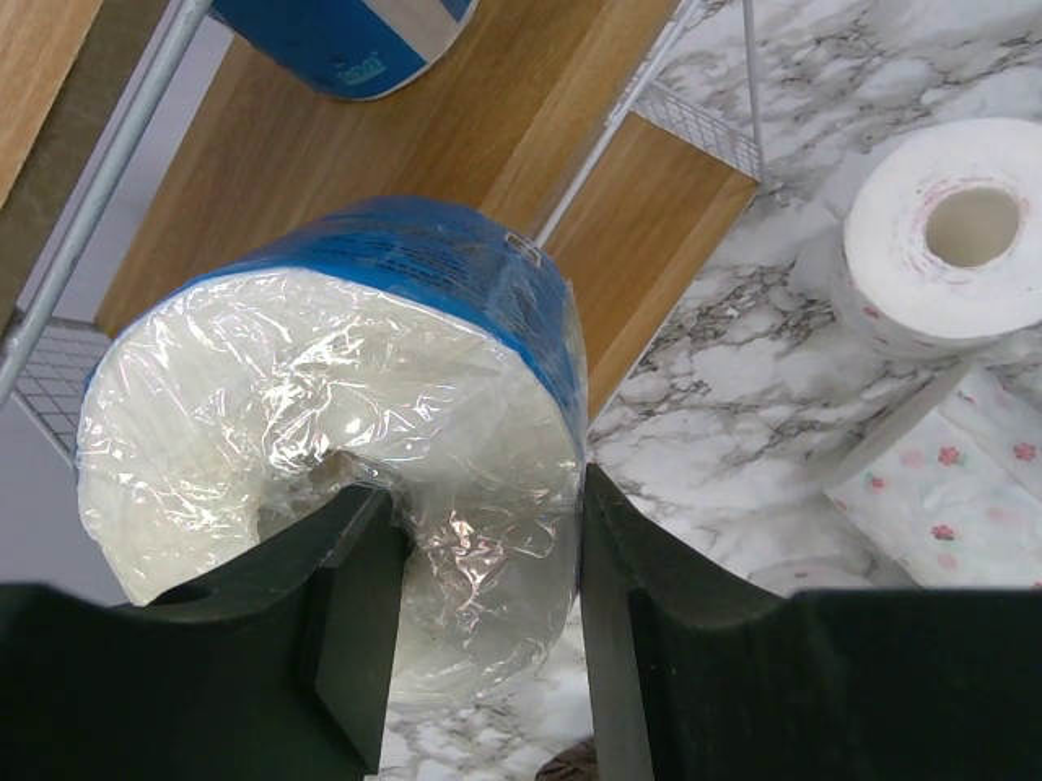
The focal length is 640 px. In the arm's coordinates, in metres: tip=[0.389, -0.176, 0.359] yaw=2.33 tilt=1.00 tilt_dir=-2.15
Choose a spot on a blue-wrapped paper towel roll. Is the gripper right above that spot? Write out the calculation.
Blue-wrapped paper towel roll: pixel (350, 409)
Going straight down, the gripper lands at: (498, 478)
Offset right in the picture ≈ -0.014 m
Offset up in the picture ≈ 0.014 m
Picture right, in the arm's axes = (cos(yaw), sin(yaw)) = (cos(2.33), sin(2.33)) = (-0.688, 0.725)
Picture up, in the arm's axes = (-sin(yaw), cos(yaw)) = (-0.725, -0.688)
Move = offset right * picture right + offset up * picture up = -0.014 * (-0.688, 0.725) + 0.014 * (-0.725, -0.688) = (-0.001, -0.020) m
Target = tip + move = (0.389, -0.176) + (-0.001, -0.020) = (0.388, -0.196) m
Length of the move = sqrt((-0.001)^2 + (-0.020)^2) = 0.02002 m
Lined up (within 0.02 m)? 0.02002 >= 0.02, so no
